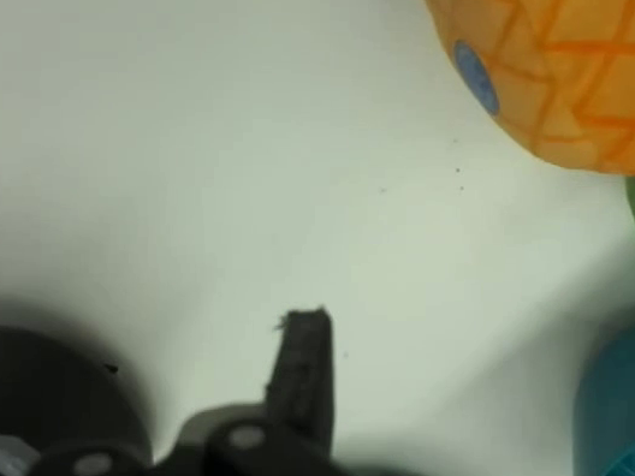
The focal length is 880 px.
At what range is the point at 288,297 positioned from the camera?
0.372m

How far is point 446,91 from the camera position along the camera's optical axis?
31.8 cm

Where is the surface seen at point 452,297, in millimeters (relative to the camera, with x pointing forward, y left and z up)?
(356, -55, -24)

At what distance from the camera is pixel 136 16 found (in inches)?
13.04

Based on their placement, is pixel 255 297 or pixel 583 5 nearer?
pixel 583 5

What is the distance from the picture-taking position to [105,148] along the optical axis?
0.359 m

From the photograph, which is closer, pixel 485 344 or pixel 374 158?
pixel 374 158

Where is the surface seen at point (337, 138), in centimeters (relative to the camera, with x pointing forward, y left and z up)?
(33.6, -0.8, 3.8)

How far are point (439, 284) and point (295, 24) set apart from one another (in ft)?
0.384

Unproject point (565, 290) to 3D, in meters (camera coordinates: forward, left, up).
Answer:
(0.344, -0.099, -0.021)

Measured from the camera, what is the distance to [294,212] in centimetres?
35.4

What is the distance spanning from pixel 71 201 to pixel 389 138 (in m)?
0.136

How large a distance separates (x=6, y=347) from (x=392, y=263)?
0.542 feet

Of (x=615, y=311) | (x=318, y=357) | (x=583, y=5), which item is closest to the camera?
(x=318, y=357)

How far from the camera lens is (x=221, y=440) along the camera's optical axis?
0.380 feet

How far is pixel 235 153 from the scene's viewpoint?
1.141 feet

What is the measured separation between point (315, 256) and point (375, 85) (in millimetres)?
77

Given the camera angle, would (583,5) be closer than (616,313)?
Yes

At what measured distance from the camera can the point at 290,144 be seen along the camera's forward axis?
1.119 feet

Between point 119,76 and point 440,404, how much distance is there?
0.623ft

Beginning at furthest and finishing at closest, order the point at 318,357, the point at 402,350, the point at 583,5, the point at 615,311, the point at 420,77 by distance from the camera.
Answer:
the point at 402,350 > the point at 615,311 > the point at 420,77 > the point at 583,5 > the point at 318,357

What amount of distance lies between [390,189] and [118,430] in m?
0.150

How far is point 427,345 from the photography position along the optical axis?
14.54 inches
